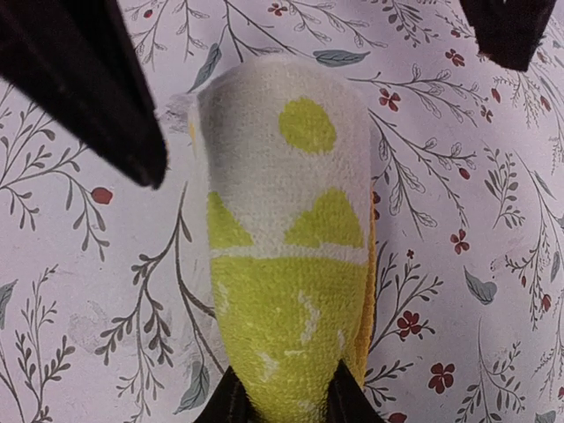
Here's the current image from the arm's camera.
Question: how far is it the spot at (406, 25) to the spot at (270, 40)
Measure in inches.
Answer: approx. 3.9 in

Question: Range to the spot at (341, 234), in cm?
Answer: approx. 7.6 cm

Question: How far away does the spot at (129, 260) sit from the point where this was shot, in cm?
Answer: approx. 11.3 cm

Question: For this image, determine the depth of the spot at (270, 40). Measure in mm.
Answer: approx. 147 mm

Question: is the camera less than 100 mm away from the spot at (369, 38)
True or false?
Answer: false

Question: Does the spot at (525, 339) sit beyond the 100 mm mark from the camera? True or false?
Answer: true

